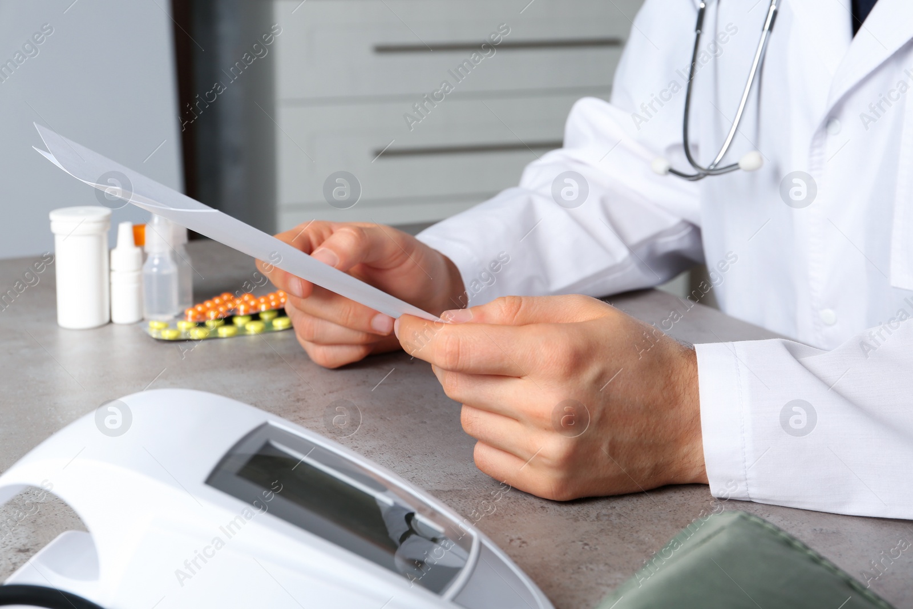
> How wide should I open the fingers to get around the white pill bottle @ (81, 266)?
Looks like 0.039 metres.
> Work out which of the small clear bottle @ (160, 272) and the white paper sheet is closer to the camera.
It looks like the white paper sheet is nearer.
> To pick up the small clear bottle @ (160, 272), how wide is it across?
Roughly 0.026 metres.
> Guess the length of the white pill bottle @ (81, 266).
0.089 metres.
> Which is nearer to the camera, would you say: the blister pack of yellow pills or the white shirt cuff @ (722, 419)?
Should be the white shirt cuff.
